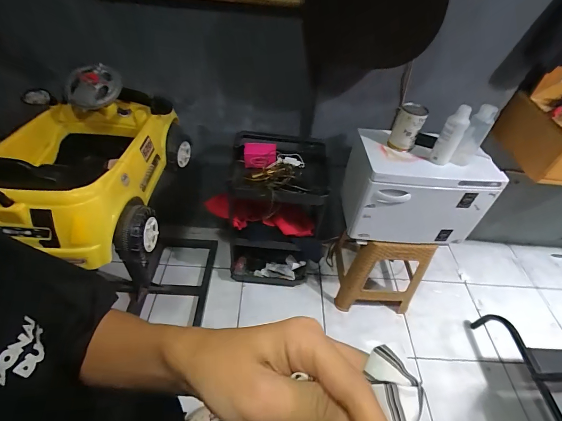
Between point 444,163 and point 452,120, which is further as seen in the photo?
point 444,163

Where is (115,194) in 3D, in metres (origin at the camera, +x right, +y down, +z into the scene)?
(-0.410, -0.040, 0.744)

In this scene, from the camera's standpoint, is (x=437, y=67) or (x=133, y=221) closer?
(x=133, y=221)

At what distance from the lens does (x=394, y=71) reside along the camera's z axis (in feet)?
3.192

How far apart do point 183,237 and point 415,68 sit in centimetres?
137.0

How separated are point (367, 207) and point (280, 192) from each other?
1.005 ft

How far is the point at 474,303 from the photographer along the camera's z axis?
59.55 inches

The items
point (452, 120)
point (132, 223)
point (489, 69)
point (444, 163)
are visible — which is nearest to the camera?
point (132, 223)

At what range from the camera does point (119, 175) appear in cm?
74.8

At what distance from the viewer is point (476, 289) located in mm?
1578

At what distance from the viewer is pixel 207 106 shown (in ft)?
3.955

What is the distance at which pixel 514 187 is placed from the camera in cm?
152.9

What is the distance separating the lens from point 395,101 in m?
1.103

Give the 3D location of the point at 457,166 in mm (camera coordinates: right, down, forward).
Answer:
(587, -146, 1002)

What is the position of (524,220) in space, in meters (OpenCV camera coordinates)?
(1.388, 0.056, 1.715)

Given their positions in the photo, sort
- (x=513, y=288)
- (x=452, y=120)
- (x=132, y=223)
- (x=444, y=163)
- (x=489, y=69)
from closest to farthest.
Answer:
1. (x=132, y=223)
2. (x=452, y=120)
3. (x=444, y=163)
4. (x=489, y=69)
5. (x=513, y=288)

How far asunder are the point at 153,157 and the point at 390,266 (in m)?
1.304

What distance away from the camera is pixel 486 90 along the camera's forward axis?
3.869 ft

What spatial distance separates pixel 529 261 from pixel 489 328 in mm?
691

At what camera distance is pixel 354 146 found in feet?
3.928

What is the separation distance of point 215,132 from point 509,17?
113.5cm

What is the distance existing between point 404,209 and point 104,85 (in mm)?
1030

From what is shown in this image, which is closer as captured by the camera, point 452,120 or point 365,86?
point 452,120
